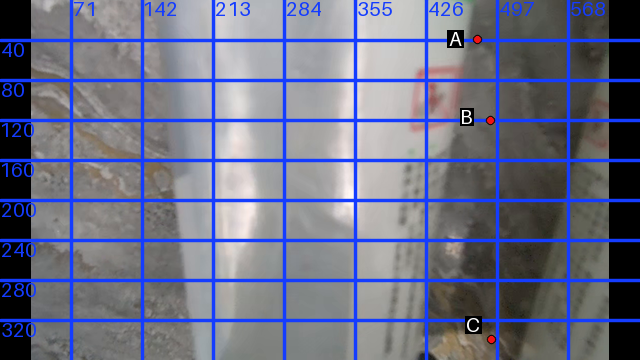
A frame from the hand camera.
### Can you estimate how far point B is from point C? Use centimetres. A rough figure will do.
I get 6 centimetres.

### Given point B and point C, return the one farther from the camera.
It's point C.

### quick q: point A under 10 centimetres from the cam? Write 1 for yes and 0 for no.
1

